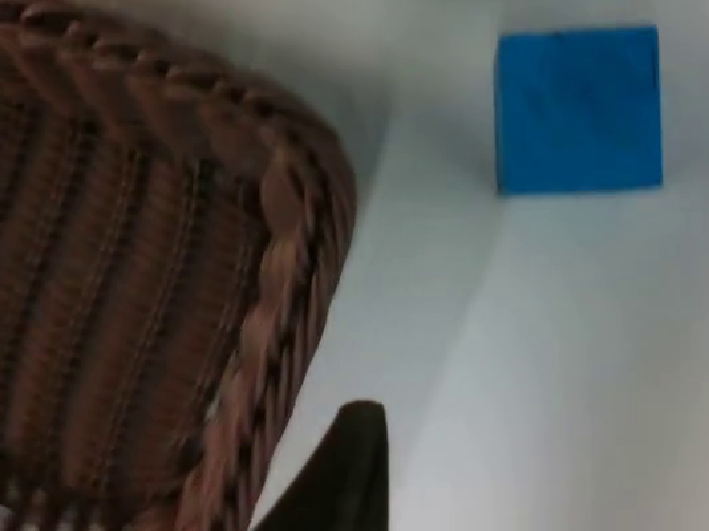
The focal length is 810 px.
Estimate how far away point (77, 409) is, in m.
0.29
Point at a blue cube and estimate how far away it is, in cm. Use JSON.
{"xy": [576, 92], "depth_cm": 24.9}
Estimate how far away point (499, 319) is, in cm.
29.9
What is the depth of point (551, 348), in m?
0.30
